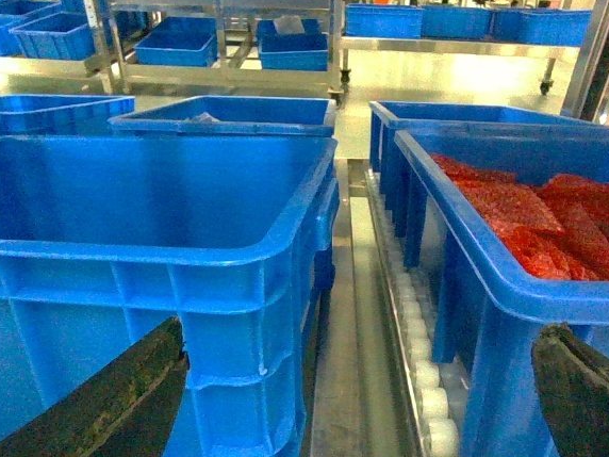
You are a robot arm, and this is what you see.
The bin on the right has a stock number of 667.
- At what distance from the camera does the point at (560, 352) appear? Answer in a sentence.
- The distance between the camera and the point at (560, 352) comes out to 8.7 centimeters.
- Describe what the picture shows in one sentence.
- Large blue plastic bins sit on a metal rack with rollers, one holding items in red mesh, while two dark gripper fingers poke in from the lower corners.
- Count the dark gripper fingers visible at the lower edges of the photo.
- Two
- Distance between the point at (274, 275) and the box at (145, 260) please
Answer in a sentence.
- Between the point at (274, 275) and the box at (145, 260), the distance is 6.1 centimeters.
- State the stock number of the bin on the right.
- The stock number of the bin on the right is 667.
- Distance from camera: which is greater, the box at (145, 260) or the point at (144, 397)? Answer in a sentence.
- Comparing the point at (144, 397) and the box at (145, 260), the more distant object is the box at (145, 260).
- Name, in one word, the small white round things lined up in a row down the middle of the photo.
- Rollers
